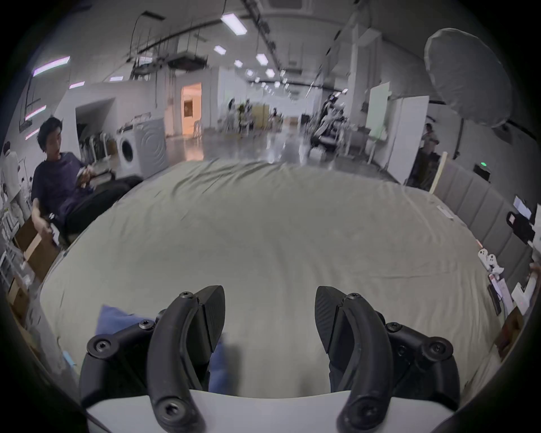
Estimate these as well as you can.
[INFO] camera-to-surface at <394, 225> distance: 50.9cm
[INFO] closest to lens, the surface at <343, 230> or the surface at <286, 253>: The surface at <286, 253>
[INFO] the surface at <201, 248>-the surface at <392, 144> closer to camera: The surface at <201, 248>
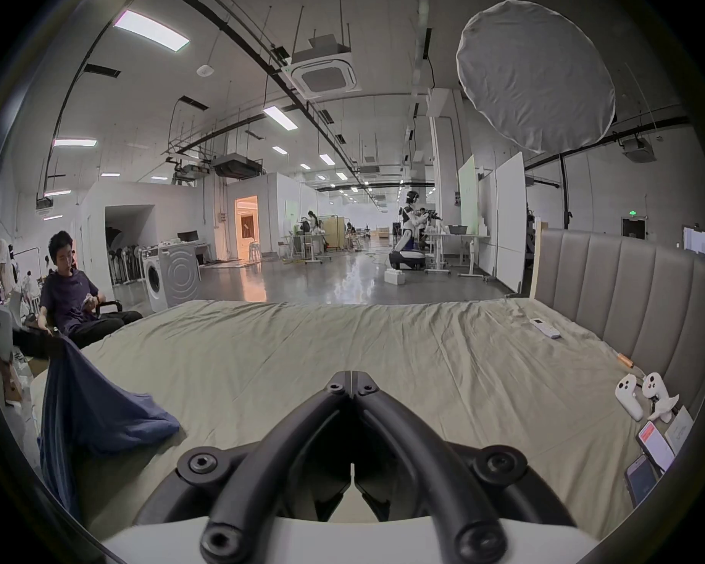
[INFO] camera-to-surface at <504, 195> distance: 239.7cm
[INFO] closest to lens, the surface at <249, 320> or the surface at <365, 160>: The surface at <249, 320>
[INFO] the surface at <227, 174>-the surface at <289, 155> closer to camera: The surface at <227, 174>
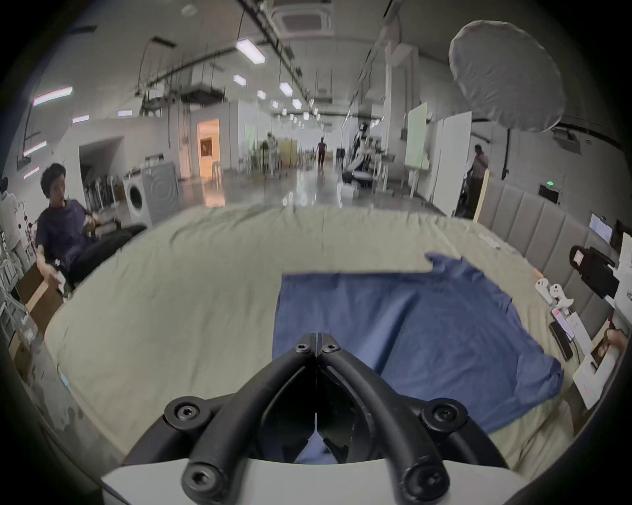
[INFO] camera-to-surface at <452, 292> distance: 41.6cm
[INFO] closest to lens, the surface at <249, 98> or the surface at <260, 352>: The surface at <260, 352>
[INFO] the surface at <345, 417>-the surface at <277, 252> closer to camera: The surface at <345, 417>
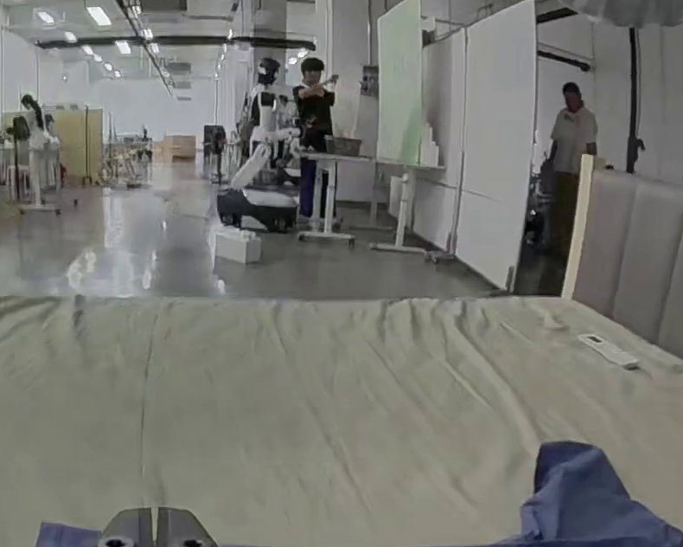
[INFO] camera-to-surface at <174, 357> distance: 71.5cm
[INFO] closest to lens, the surface at <396, 215> or the surface at <405, 191>: The surface at <405, 191>
[INFO] the surface at <376, 444>-the surface at <179, 370> closer to camera: The surface at <376, 444>
